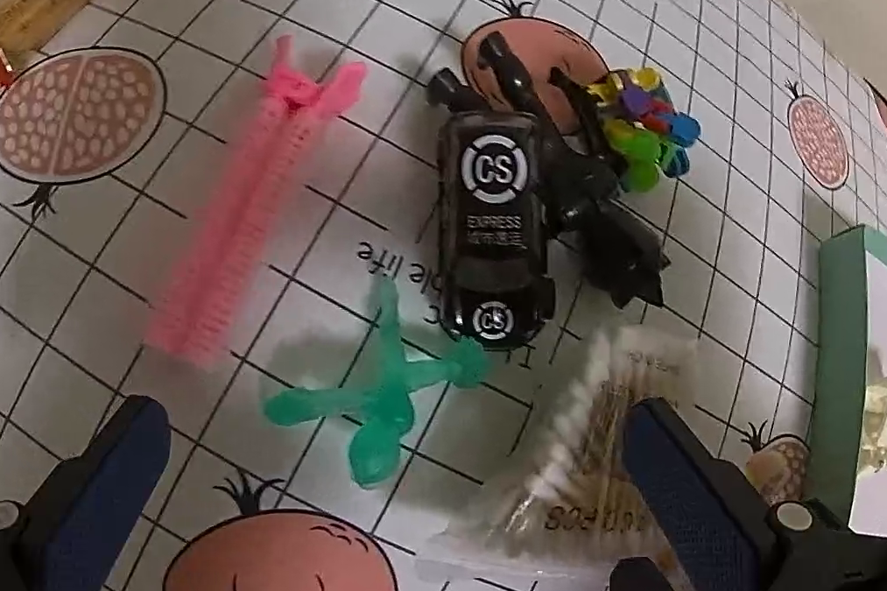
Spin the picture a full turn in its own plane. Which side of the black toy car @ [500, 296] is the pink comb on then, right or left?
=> left
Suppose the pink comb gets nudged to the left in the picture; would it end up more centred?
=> no
